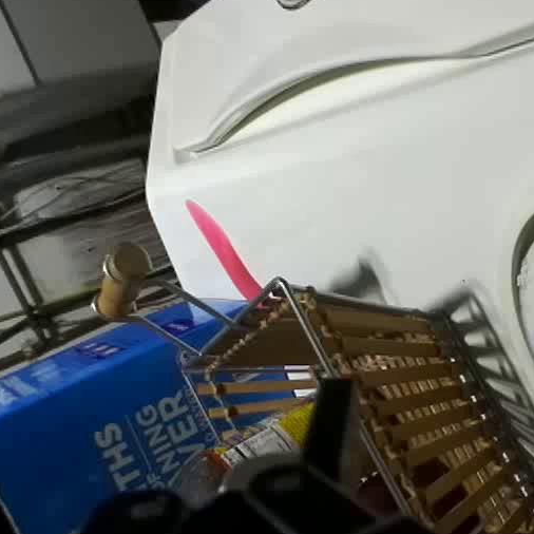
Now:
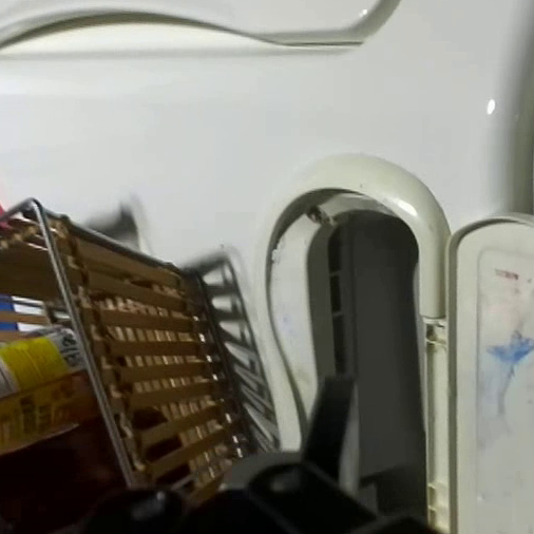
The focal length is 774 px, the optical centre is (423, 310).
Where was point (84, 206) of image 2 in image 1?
[327, 268]
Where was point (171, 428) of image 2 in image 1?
[453, 479]
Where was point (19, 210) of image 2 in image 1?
[269, 290]
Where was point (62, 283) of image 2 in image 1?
[319, 352]
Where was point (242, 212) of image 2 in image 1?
[477, 242]
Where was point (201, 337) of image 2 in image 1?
[461, 378]
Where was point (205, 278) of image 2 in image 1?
[453, 316]
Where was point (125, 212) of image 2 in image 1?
[364, 266]
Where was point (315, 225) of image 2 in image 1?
out of view
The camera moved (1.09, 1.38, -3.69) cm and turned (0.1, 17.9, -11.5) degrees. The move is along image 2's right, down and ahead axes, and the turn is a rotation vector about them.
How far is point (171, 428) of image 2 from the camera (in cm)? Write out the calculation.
In image 1: (453, 479)
Lens distortion: small
Without the rotation = (453, 479) rotated by (-0.1, -17.9, 11.5) degrees = (170, 466)
Shift in y = 466 − 428 = 38 px
Pixels from centre = 466 − 310 = 156 px
Depth = (focal length × move down − pixels from centre × move ahead) / shift = (774 × 1.38 − 156 × (-3.69)) / 38 = (1068.12 − (-575.64)) / 38 = 1643.76 / 38 = 43.3 cm
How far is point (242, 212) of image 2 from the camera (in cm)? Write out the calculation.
In image 1: (477, 242)
Lens distortion: small
Without the rotation = (477, 242) rotated by (-0.1, -17.9, 11.5) degrees = (246, 229)
Shift in y = 229 − 212 = 17 px
Pixels from centre = 229 − 310 = -81 px
Depth = (focal length × move down − pixels from centre × move ahead) / shift = (774 × 1.38 − (-81) × (-3.69)) / 17 = (1068.12 − 298.89) / 17 = 769.23 / 17 = 45.2 cm
